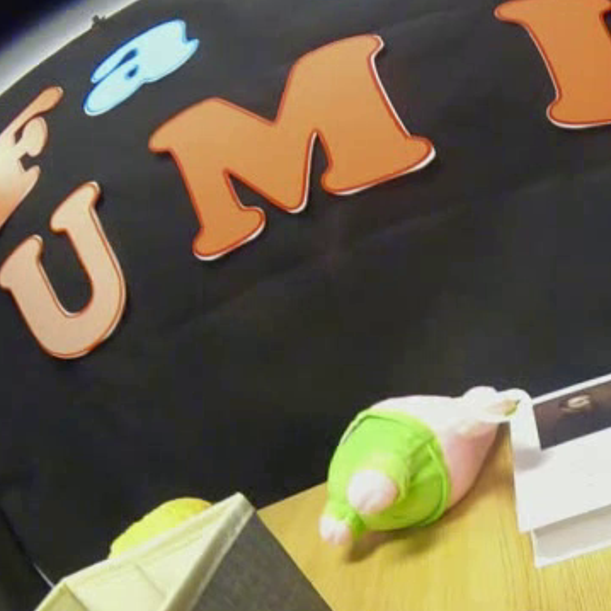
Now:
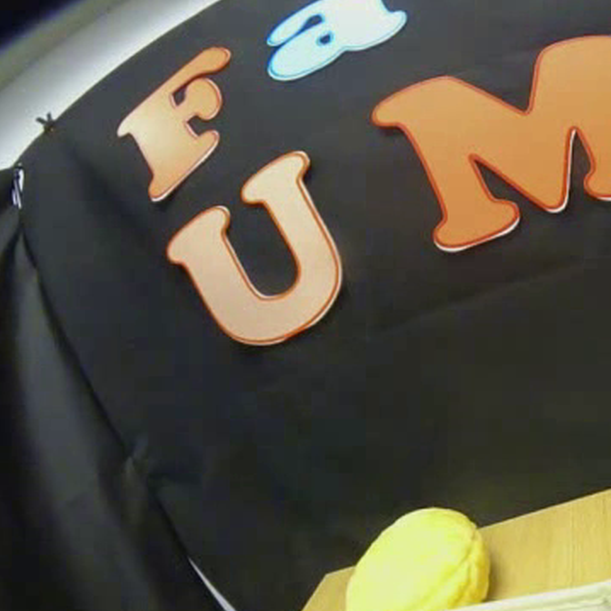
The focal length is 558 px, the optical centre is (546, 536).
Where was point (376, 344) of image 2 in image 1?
[154, 350]
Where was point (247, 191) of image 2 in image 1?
[54, 221]
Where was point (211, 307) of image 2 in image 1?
[31, 326]
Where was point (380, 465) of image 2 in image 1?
[175, 461]
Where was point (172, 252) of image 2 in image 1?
[1, 279]
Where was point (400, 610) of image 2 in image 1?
hidden
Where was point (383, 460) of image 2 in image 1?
[177, 456]
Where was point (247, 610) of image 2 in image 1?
hidden
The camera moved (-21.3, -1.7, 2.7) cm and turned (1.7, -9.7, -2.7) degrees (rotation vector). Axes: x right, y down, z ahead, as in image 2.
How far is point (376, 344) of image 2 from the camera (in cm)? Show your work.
Match in image 1: (154, 350)
Lens distortion: too large to triangulate
Depth ≈ 69.4 cm
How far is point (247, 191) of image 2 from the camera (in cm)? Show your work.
Match in image 1: (54, 221)
Lens distortion: too large to triangulate
Depth ≈ 56.1 cm
